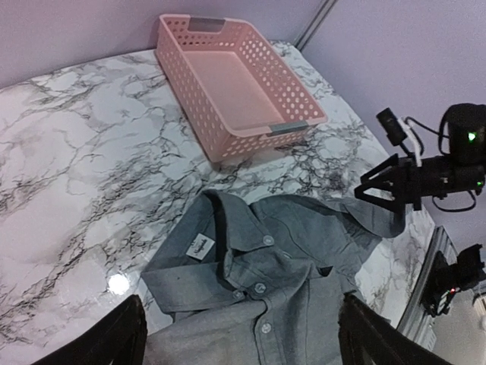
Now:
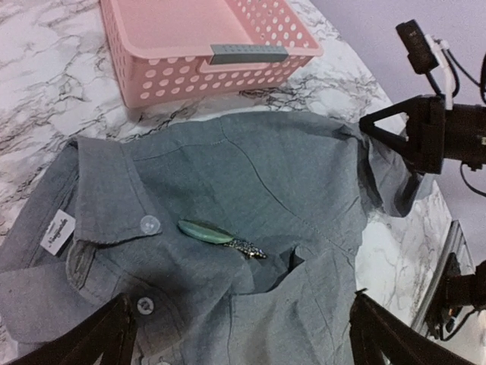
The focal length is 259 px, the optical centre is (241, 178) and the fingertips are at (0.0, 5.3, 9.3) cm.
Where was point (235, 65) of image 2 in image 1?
[277, 134]
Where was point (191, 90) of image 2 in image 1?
[250, 150]
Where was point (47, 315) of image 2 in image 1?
[201, 293]
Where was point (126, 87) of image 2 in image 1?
[213, 149]
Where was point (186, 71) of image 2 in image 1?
[251, 140]
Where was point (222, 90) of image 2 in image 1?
[265, 148]
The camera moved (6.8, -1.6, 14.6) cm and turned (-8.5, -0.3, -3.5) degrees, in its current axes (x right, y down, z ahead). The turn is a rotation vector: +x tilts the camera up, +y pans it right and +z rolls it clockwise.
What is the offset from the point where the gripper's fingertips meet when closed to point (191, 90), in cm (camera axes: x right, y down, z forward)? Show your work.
Same point in image 1: (250, 150)
Lens distortion: small
Without the rotation = (250, 150) rotated by (8.5, 0.3, 3.5) degrees = (255, 111)
Parallax in x = 255 − 191 = 64 px
Pixels from centre = 255 − 241 = 14 px
Depth = (focal length × move right − pixels from centre × move ahead) / parallax = (259 × 6.8 − 14 × 14.6) / 64 = (1761.2 − 204.4) / 64 = 1556.8 / 64 = 24.3 cm
Right of the camera ≈ -4.9 cm
Down from the camera ≈ -8.7 cm
From the fingertips = (right, down, depth) − fingertips = (-4.9, -8.7, 24.3) − (0.0, 5.3, 9.3) = (-4.9, -14.0, 15.0) cm
Between the fingers? no
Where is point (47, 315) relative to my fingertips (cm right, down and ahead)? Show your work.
Same point in image 1: (201, 293)
Lens distortion: too large to triangulate
Depth by eye ≈ 11.7 cm
Right of the camera ≈ -12.3 cm
Down from the camera ≈ 8.7 cm
From the fingertips = (right, down, depth) − fingertips = (-12.3, 8.7, 11.7) − (0.0, 5.3, 9.3) = (-12.3, 3.4, 2.4) cm
Between the fingers? no
